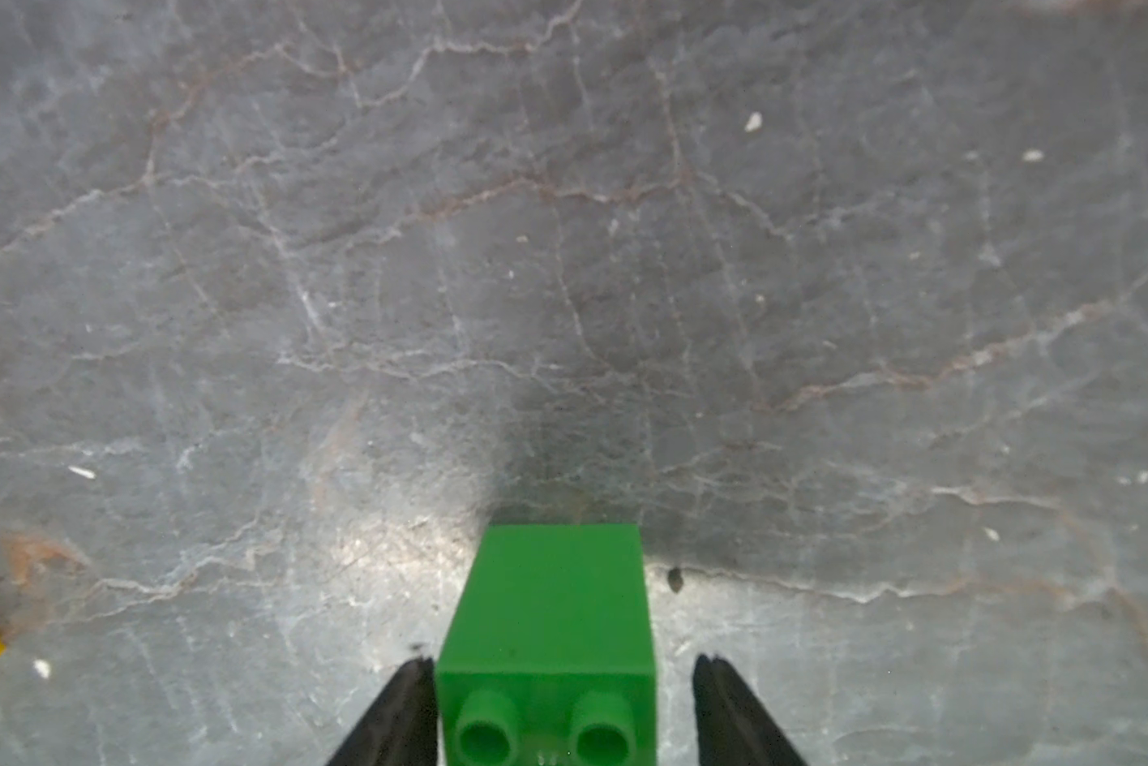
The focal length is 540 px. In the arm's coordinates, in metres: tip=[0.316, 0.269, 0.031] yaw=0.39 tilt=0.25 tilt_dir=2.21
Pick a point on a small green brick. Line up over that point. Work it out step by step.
Small green brick: at (551, 694)
Going straight down, the gripper lands at: (571, 689)
Gap right in the picture ≈ -0.001 m
Gap up in the picture ≈ 0.012 m
Picture right, in the arm's axes = (cos(yaw), sin(yaw)) = (cos(0.39), sin(0.39)) = (0.925, 0.380)
Picture up, in the arm's axes = (-sin(yaw), cos(yaw)) = (-0.380, 0.925)
Move = gap right × picture right + gap up × picture up = -0.001 × (0.925, 0.380) + 0.012 × (-0.380, 0.925) = (-0.005, 0.011) m
Goal = tip + move = (0.316, 0.269) + (-0.005, 0.011) = (0.311, 0.280) m
Length of the move = √((-0.005)² + 0.011²) = 0.012 m
Lined up to begin with (within 0.02 m)? 0.012 < 0.02, so yes
